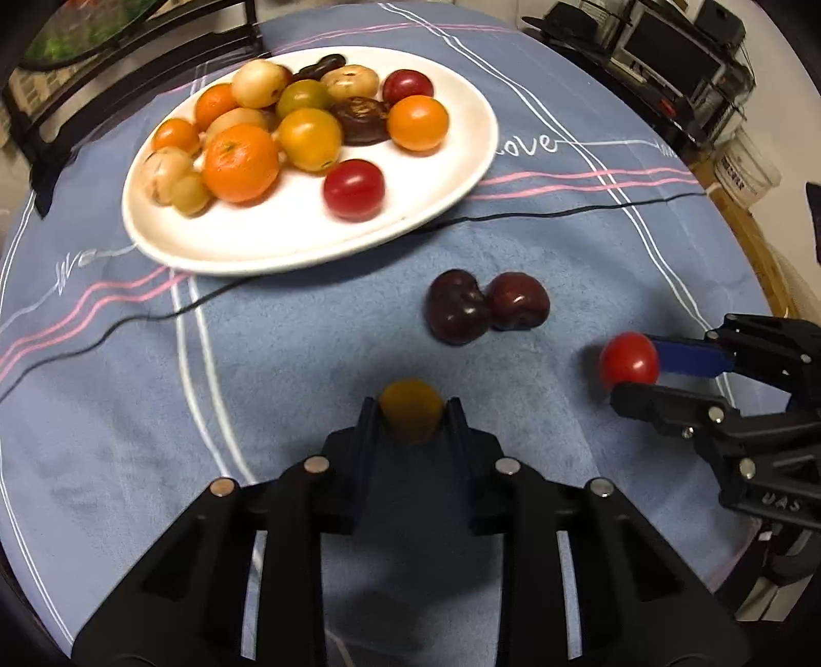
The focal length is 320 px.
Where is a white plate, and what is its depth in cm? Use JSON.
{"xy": [286, 232], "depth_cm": 15.3}
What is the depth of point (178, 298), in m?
0.138
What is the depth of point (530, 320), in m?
0.140
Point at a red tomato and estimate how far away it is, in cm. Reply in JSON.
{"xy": [628, 357], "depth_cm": 10.8}
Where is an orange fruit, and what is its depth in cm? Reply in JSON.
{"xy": [240, 165], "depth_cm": 13.0}
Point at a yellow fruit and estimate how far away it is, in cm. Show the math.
Position in the image: (411, 406)
Endpoints: (400, 381), (428, 440)
Apparent span = sqrt((428 - 400)^2 + (440 - 381)^2) = 65 px
Physical span ≈ 2.5 cm
Depth = focal length * physical span / apparent span = 320 * 2.5 / 65 = 12.3 cm
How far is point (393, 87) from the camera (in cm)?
17.0
